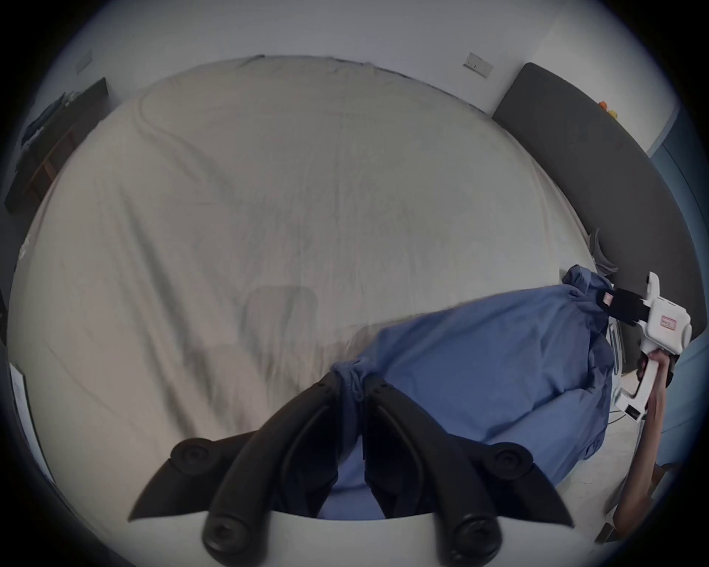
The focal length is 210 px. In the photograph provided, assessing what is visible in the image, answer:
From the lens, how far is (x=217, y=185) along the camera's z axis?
171 millimetres

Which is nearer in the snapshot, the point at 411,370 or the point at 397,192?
the point at 411,370

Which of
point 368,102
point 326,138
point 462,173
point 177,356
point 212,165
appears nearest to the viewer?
point 177,356

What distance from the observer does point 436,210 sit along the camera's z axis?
0.226m

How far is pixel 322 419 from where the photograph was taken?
0.071 metres

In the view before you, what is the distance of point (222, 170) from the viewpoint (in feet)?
0.589

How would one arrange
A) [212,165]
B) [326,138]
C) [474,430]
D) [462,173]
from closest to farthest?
1. [474,430]
2. [212,165]
3. [326,138]
4. [462,173]

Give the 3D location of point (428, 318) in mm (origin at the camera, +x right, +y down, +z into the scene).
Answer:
(62, 29, 168)

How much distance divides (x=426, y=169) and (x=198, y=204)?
0.286 m

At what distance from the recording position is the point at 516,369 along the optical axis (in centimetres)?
16.0

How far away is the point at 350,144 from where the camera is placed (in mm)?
243

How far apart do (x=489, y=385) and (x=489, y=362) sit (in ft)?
0.071

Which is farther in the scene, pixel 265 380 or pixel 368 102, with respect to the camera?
pixel 368 102

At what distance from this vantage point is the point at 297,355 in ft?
0.440

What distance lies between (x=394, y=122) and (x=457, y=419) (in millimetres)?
451

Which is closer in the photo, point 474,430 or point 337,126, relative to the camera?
point 474,430

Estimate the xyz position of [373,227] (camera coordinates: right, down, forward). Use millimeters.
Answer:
(17, -53, 191)

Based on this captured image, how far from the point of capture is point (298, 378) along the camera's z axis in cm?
12.8

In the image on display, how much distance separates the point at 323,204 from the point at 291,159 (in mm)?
82

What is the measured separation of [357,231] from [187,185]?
7.61 inches

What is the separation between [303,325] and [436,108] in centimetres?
71.2

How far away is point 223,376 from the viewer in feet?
0.378

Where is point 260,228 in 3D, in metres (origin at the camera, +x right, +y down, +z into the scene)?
(-0.081, -0.048, 0.163)
